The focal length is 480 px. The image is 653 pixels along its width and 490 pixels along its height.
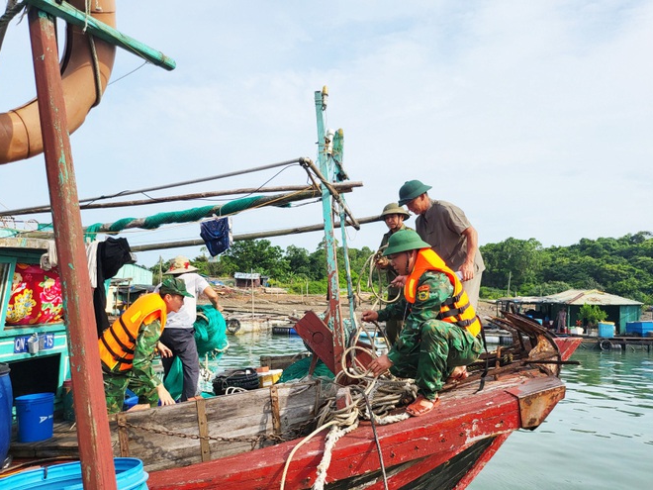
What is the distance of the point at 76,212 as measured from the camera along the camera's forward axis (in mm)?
2078

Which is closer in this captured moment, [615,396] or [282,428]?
[282,428]

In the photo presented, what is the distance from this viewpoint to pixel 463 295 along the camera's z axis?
3921 millimetres

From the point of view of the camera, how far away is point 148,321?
13.8ft

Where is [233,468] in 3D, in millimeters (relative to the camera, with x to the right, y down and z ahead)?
(-633, 1513, 3253)

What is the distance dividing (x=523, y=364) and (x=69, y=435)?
159 inches

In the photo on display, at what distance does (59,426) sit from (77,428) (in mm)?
2493

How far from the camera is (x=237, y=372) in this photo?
6725 mm

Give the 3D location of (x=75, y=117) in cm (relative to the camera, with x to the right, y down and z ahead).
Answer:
(-129, -66, 246)

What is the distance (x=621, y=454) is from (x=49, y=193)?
35.0 ft

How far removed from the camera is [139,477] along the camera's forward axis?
268 cm

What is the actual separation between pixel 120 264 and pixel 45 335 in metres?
1.11

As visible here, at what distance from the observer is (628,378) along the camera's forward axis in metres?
19.5

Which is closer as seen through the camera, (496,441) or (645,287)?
(496,441)

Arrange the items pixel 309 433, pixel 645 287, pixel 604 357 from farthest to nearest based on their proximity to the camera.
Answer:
1. pixel 645 287
2. pixel 604 357
3. pixel 309 433

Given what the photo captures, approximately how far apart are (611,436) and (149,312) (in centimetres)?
1053

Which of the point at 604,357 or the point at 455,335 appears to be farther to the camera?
the point at 604,357

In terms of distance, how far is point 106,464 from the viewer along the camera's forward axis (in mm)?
2055

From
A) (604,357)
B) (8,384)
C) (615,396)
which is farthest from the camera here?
(604,357)

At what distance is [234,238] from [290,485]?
4.22 metres

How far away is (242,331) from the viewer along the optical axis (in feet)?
113

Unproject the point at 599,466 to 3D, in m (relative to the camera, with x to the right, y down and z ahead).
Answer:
(4.72, 3.84, 8.43)

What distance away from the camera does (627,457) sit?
900 cm
